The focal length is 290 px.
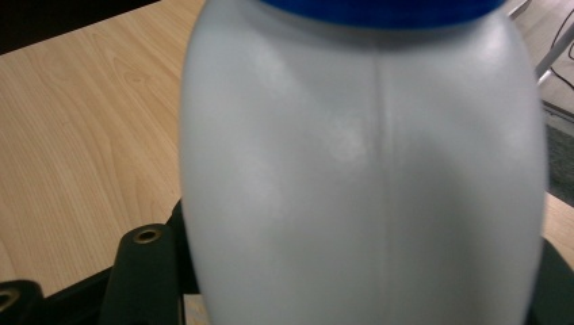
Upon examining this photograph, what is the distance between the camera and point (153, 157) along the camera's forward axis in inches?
11.07

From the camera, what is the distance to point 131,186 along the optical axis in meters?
0.262

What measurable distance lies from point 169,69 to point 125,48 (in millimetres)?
86

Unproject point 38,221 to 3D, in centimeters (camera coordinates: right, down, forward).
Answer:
(-20.6, 4.8, 24.3)

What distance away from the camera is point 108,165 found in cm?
27.6

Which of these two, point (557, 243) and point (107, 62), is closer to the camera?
point (557, 243)

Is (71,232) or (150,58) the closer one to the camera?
(71,232)

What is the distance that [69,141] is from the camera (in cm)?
29.4

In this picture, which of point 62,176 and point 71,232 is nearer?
point 71,232

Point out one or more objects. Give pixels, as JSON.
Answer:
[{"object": "white bottle", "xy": [366, 178]}]

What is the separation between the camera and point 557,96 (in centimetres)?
116.7

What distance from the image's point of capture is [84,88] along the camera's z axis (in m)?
0.341

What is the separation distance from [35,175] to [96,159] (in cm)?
5.3

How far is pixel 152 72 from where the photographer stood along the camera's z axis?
1.177 ft

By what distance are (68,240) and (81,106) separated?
16.3 centimetres

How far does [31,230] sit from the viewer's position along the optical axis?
0.238 metres

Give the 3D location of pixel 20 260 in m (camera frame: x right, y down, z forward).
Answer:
(-0.203, 0.075, 0.224)

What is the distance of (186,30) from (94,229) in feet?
0.984
